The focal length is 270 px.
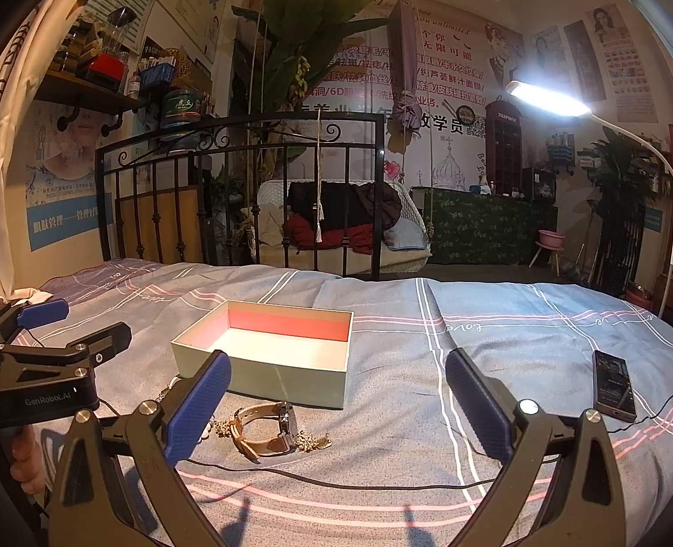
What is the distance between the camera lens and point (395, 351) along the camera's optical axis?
1.161 feet

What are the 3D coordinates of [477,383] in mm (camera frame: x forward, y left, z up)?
(76, -48, -37)

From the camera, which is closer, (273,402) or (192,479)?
(192,479)

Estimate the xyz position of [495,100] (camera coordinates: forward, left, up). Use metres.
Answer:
(2.375, -1.977, 2.150)

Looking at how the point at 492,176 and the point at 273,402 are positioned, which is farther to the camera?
the point at 492,176

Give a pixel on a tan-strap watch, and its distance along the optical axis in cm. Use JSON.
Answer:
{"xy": [268, 427], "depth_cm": 22.0}

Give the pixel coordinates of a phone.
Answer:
[613, 385]

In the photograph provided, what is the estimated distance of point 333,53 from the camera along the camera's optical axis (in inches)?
75.97

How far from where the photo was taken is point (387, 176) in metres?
2.634

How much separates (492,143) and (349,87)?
5.711 feet

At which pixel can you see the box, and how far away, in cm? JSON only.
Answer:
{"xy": [290, 379], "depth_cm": 24.9}

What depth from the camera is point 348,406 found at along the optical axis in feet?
0.835

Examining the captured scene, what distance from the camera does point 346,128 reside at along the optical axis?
8.228ft

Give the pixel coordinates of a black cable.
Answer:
(341, 487)

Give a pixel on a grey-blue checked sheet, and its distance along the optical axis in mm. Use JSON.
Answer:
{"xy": [425, 427], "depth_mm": 215}

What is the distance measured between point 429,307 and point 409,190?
242.5 cm

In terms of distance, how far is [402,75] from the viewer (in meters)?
2.106

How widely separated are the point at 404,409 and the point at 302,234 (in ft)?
4.608

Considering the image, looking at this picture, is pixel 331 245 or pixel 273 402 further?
pixel 331 245

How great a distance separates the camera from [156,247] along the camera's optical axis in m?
0.970

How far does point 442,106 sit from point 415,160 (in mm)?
780

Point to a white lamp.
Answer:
(552, 98)

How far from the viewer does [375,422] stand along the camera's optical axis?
0.227 m
